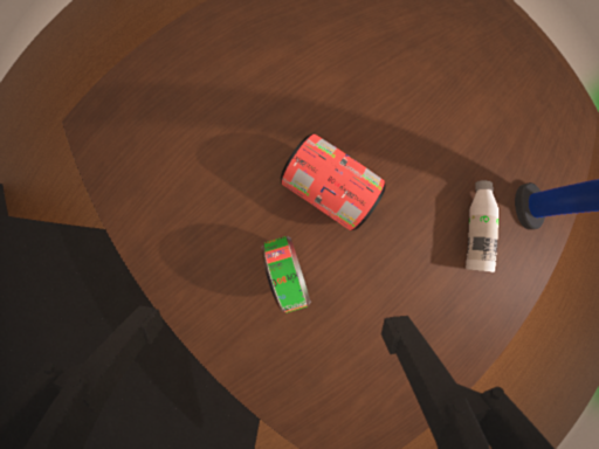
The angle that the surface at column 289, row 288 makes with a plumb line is 76 deg.
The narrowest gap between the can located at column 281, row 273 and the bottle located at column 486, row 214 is 23.9 cm.
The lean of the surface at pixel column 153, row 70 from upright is 90 deg.
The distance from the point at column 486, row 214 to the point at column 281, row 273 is 30.1 cm.
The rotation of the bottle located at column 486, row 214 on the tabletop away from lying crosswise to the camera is 82 deg.
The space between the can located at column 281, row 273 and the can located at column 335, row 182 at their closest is 4.8 cm.
